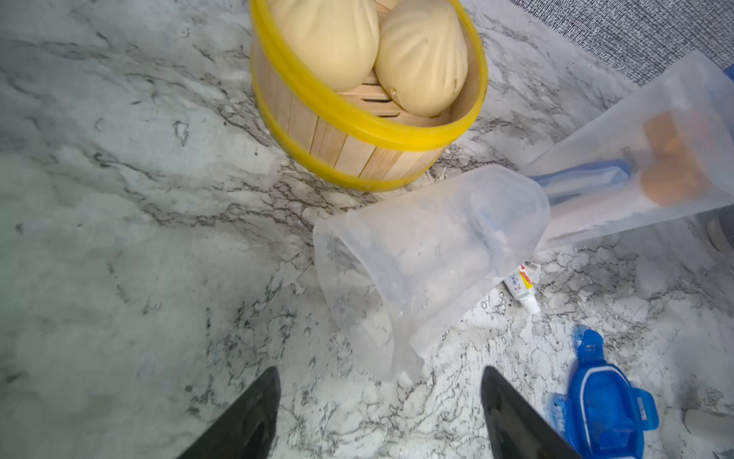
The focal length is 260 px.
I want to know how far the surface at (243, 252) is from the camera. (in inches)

around 5.9 in

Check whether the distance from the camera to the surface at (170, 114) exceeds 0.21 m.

nope

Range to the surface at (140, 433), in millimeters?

around 115 mm

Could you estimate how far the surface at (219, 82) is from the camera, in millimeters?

around 172 mm

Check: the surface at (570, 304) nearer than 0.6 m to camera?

yep

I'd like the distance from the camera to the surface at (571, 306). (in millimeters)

around 245 mm

